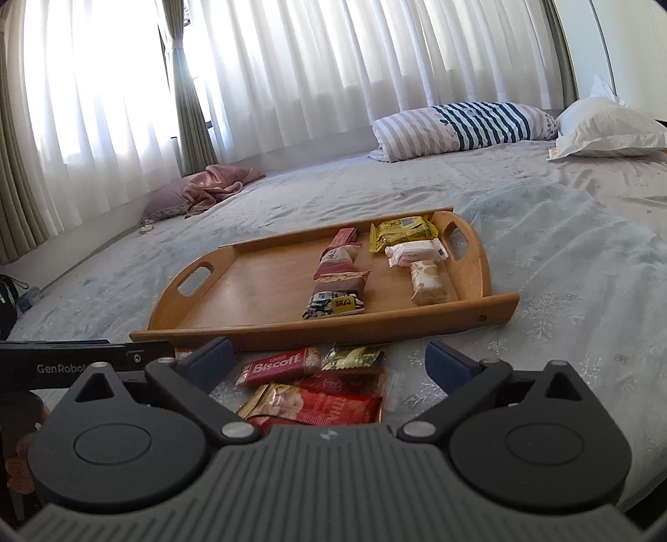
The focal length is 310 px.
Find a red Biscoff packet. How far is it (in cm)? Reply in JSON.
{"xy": [277, 367], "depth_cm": 21.5}
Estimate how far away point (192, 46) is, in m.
1.464
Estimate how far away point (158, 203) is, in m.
1.313
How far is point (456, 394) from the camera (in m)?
0.070
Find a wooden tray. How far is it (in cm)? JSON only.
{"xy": [259, 288], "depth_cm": 36.3}
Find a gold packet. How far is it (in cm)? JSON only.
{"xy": [352, 357], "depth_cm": 19.3}
